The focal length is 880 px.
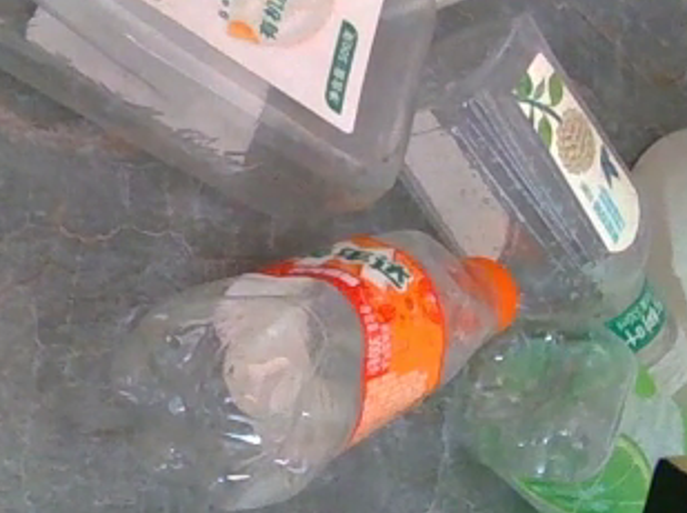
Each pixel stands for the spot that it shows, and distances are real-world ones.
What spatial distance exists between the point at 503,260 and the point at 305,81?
123mm

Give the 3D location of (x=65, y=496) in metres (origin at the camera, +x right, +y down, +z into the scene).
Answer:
(-0.076, 0.066, 0.237)

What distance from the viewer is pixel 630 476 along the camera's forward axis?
12.57 inches

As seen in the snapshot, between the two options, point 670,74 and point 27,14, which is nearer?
point 27,14

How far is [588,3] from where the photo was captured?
449mm

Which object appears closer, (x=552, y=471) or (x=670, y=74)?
(x=552, y=471)

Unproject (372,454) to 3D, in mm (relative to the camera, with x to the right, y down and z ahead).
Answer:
(9, 69, 318)

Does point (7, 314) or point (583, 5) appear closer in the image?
point (7, 314)

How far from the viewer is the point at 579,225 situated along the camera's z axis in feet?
1.044

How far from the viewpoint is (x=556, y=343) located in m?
0.329

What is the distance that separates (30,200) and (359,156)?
0.094 meters

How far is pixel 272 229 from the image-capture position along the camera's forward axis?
0.295m

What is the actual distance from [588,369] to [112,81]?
19.2cm

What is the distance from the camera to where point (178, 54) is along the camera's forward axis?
21.5cm

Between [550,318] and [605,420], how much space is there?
0.140 ft

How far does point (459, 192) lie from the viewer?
32.0 cm

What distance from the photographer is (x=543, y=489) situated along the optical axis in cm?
33.1

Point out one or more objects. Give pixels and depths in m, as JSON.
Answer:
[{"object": "green-labelled bottle", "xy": [585, 456], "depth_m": 0.311}]
